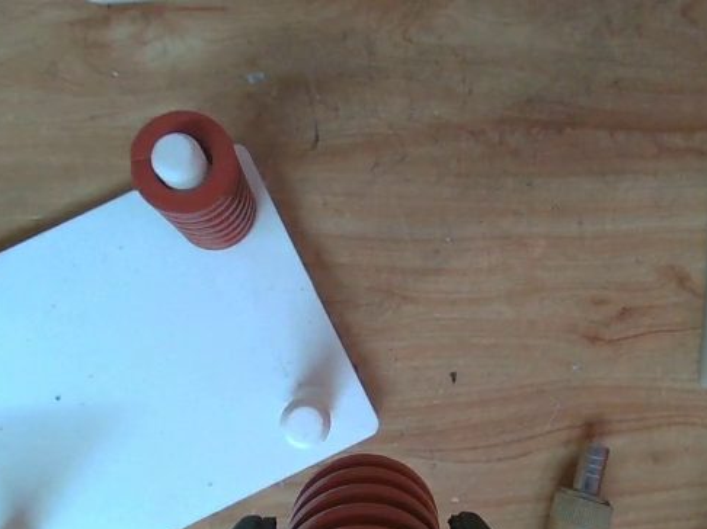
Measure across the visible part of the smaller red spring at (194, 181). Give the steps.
Real size ≈ 2.8 cm
Opposite edges: (162, 214), (232, 144)
Size in pixels = sqrt((232 - 162)^2 + (214 - 144)^2) = 99 px
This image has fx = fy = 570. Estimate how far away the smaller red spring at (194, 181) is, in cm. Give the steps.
Depth = focal length * real size / size in pixels = 570 * 2.8 / 99 = 16.1 cm
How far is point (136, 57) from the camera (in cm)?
22.2
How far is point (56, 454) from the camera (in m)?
0.205
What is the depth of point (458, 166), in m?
0.228
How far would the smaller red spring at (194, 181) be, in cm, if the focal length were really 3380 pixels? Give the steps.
Depth = focal length * real size / size in pixels = 3380 * 2.8 / 99 = 95.6 cm
